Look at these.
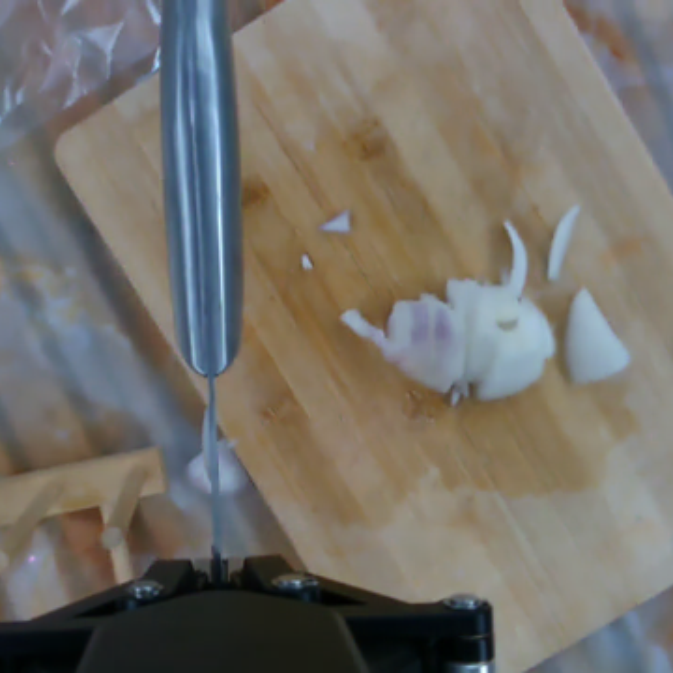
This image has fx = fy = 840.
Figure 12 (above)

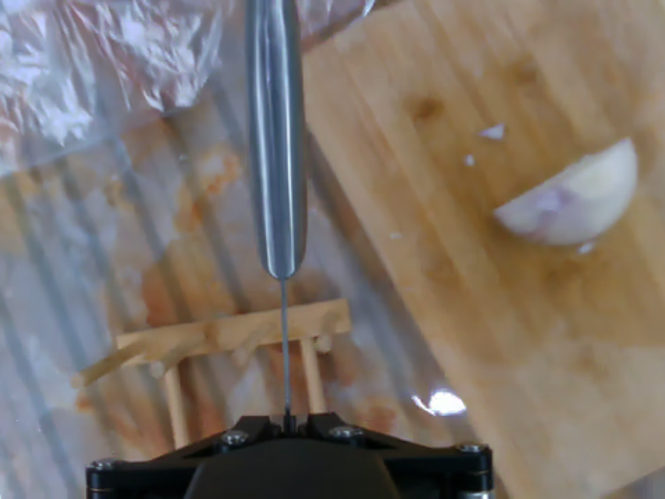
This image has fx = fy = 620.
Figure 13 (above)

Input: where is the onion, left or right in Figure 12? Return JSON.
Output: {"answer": "right"}
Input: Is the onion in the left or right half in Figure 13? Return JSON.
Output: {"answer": "right"}
